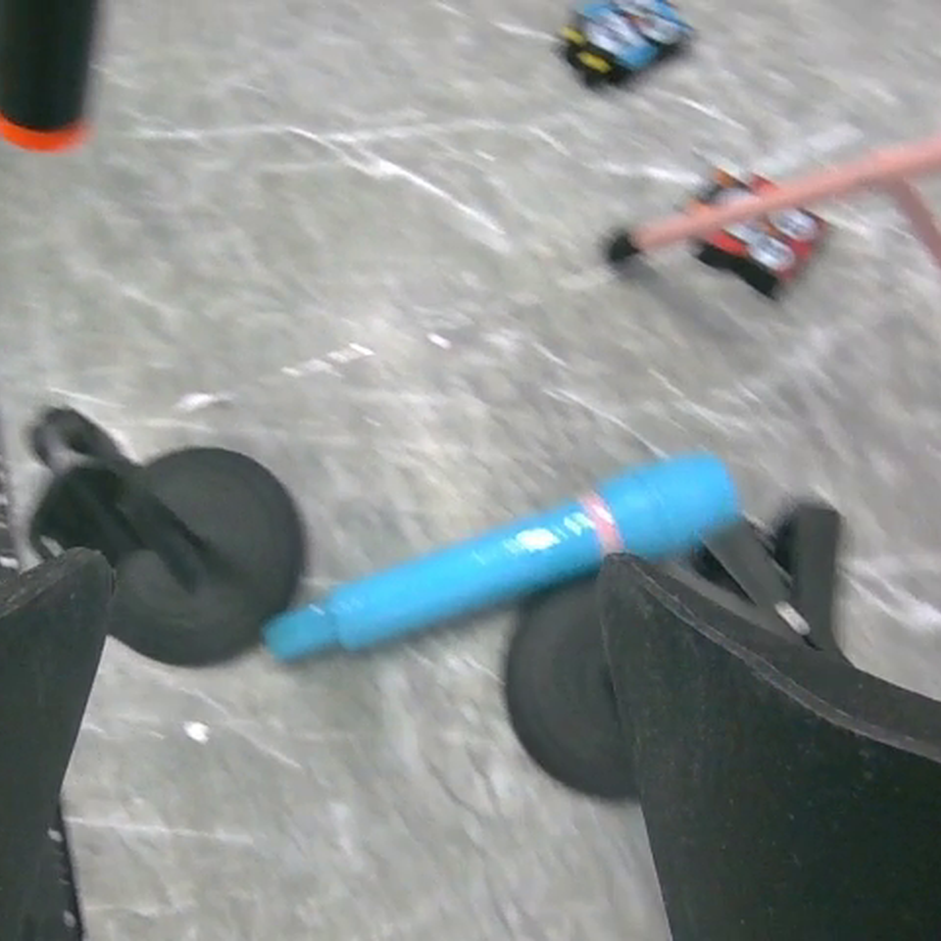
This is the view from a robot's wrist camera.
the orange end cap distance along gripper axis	17.2 centimetres
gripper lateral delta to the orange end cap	left: 10.1 centimetres
